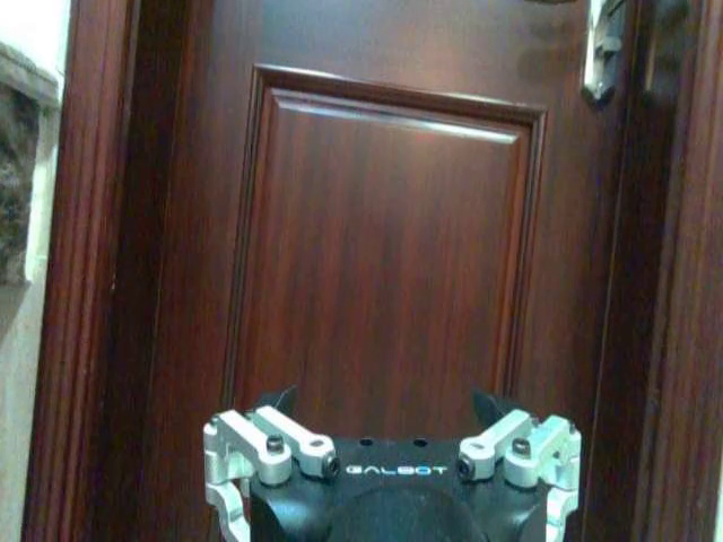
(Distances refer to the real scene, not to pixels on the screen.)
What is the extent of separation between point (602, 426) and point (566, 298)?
13.9cm

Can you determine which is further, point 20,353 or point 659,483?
point 20,353

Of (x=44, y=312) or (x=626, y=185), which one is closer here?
(x=44, y=312)

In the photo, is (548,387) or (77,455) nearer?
(77,455)

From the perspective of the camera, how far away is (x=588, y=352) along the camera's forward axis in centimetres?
53.1

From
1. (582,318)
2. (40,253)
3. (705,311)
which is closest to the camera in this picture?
(705,311)

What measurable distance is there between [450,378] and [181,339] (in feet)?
1.351

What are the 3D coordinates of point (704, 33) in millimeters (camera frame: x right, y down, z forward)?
(396, -212, 426)

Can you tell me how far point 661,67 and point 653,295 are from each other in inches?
8.84

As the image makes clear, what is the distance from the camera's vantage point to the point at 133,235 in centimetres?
49.9

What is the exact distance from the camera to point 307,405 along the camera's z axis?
0.558 meters

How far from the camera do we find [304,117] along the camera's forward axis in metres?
0.558

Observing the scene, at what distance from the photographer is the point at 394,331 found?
0.552 metres

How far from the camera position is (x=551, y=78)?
1.765 feet

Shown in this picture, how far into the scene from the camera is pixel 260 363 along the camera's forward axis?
562 mm

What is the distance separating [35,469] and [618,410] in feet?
2.438

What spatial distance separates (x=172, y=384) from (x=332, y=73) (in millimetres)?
433

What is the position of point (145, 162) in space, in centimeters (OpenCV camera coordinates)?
(-30.4, -11.8, 50.6)

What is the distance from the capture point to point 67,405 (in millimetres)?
456

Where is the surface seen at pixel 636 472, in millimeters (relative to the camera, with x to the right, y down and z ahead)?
(326, 177, 436)

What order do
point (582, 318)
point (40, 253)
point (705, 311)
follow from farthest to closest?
point (582, 318) > point (40, 253) > point (705, 311)

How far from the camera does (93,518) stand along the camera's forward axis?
483 mm

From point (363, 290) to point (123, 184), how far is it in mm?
336
